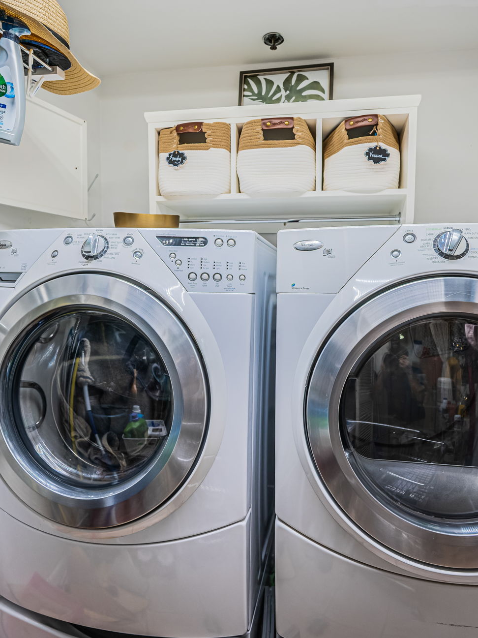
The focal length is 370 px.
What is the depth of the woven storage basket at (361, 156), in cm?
131.6
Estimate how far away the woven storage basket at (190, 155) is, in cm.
140.2
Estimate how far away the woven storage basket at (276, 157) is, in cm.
135.4
